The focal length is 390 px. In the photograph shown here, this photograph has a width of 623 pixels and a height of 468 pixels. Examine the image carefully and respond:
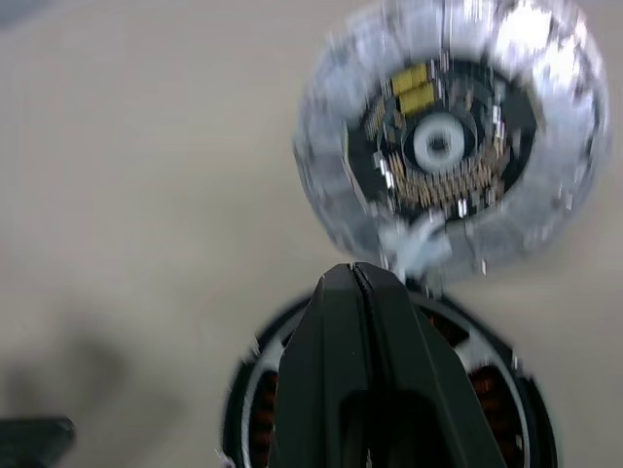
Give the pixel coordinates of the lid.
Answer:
(452,145)

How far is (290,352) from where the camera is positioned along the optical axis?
0.067 m

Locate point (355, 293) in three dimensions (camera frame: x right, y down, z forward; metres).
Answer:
(0.010, 0.011, 0.075)

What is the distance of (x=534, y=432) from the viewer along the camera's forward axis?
0.106 meters

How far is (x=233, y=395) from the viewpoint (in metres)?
0.127

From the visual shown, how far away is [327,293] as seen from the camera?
74mm

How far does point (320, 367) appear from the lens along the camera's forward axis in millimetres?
60

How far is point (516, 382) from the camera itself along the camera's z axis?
0.112 metres

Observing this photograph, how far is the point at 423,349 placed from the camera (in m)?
0.062

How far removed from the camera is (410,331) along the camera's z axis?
6.5 cm
